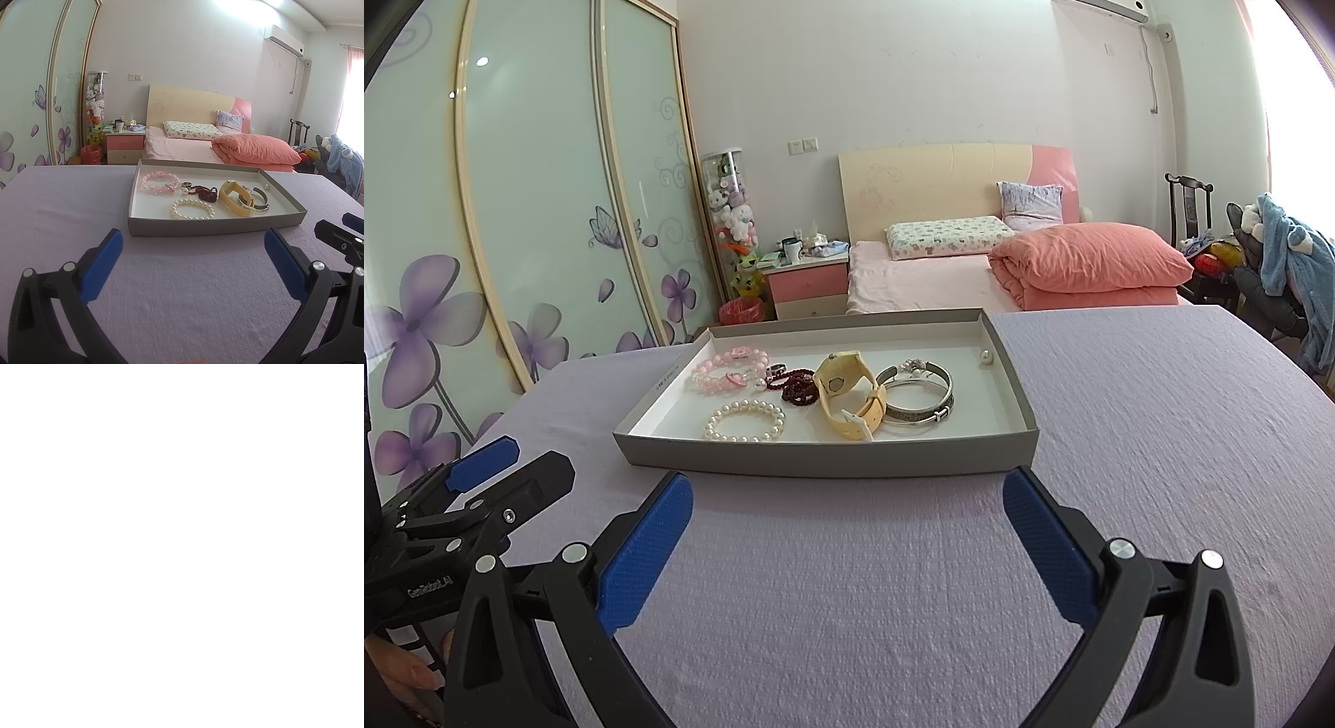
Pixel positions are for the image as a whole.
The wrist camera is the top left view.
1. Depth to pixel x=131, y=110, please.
around 200.8 centimeters
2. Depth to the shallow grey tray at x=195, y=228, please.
around 23.6 centimeters
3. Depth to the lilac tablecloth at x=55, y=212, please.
around 23.6 centimeters
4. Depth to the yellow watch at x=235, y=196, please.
around 36.0 centimeters
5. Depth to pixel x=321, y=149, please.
around 160.3 centimeters
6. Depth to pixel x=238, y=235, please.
around 25.5 centimeters
